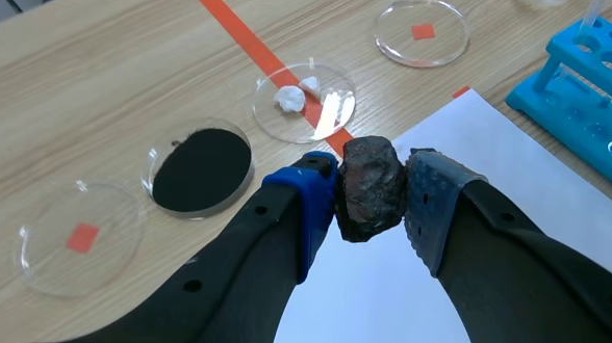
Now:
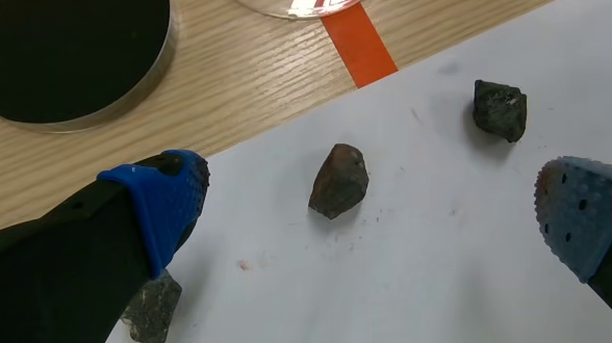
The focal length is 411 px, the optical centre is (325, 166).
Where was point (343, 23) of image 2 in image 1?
[337, 139]
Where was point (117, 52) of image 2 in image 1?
[226, 174]
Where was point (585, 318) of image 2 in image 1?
hidden
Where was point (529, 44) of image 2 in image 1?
[438, 128]
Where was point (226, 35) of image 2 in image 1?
[278, 157]
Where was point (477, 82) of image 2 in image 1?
[410, 150]
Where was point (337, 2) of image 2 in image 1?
[331, 129]
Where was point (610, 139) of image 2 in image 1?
[497, 165]
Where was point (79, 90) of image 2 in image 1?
[211, 195]
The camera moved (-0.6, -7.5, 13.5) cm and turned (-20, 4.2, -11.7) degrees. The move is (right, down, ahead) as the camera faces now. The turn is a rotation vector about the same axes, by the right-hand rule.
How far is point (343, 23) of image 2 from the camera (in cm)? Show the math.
Match in image 1: (337, 139)
Lens distortion: small
Without the rotation = (337, 139) rotated by (20, -4.2, 11.7) degrees = (328, -14)
Disparity in y = -14 - 23 = -37 px
Pixels from centre = -14 - 166 = -180 px
Depth = (focal length * move down - pixels from centre * move ahead) / disparity = (411 * (-7.5) - (-180) * 13.5) / (-37) = (-3082.5 - (-2430)) / (-37) = -652.5 / (-37) = 17.6 cm
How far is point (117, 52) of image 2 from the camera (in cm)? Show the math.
Match in image 1: (226, 174)
Lens distortion: small
Without the rotation = (226, 174) rotated by (20, -4.2, 11.7) degrees = (202, -1)
Disparity in x = 202 - 117 = 85 px
Pixels from centre = 202 - 325 = -123 px
Depth = (focal length * move right - pixels from centre * move ahead) / disparity = (411 * (-0.6) - (-123) * 13.5) / 85 = (-246.6 - (-1660.5)) / 85 = 1413.9 / 85 = 16.6 cm
